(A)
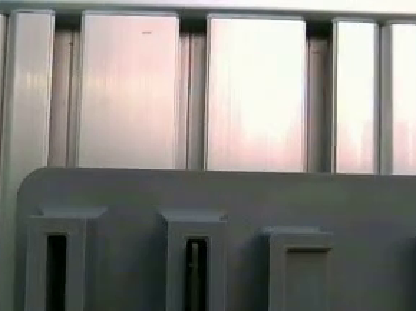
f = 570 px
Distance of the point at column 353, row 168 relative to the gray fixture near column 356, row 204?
13 mm
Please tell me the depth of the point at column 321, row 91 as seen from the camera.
186 mm
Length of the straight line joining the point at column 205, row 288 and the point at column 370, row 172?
68 mm
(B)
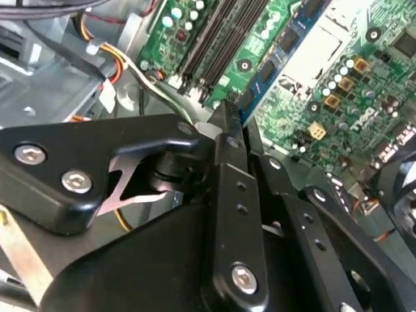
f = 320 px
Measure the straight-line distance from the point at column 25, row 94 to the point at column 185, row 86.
128 mm
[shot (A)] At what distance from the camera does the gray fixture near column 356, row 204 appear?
175 mm
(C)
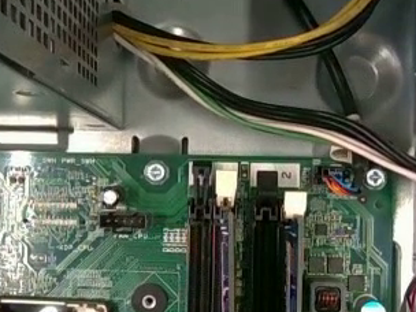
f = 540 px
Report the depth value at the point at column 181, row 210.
182 mm
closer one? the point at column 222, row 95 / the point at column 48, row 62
The point at column 48, row 62
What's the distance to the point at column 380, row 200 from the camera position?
180 mm
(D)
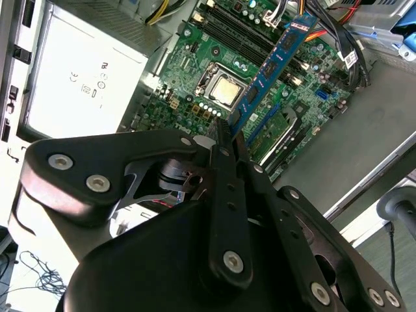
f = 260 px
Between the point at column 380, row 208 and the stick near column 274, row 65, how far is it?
477 mm
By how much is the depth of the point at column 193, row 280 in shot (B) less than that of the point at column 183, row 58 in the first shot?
113 mm
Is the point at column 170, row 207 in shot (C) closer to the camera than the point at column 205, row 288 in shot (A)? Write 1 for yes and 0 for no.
0
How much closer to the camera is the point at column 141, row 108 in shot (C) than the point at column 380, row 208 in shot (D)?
295 mm
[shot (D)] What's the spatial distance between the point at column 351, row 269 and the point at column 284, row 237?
30 mm
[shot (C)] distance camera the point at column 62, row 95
125 mm
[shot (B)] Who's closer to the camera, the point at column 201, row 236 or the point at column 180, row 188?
The point at column 201, row 236
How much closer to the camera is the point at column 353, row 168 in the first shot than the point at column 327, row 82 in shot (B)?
89 mm
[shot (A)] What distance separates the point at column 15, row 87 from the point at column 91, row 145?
30 mm
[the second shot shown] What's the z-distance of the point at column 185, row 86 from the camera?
268 mm
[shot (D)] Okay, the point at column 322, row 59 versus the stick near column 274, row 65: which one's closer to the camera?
The stick near column 274, row 65
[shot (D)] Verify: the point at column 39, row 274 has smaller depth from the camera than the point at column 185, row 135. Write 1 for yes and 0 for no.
0
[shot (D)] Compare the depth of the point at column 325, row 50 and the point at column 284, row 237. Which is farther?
The point at column 325, row 50
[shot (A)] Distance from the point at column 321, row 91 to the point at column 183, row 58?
45 mm
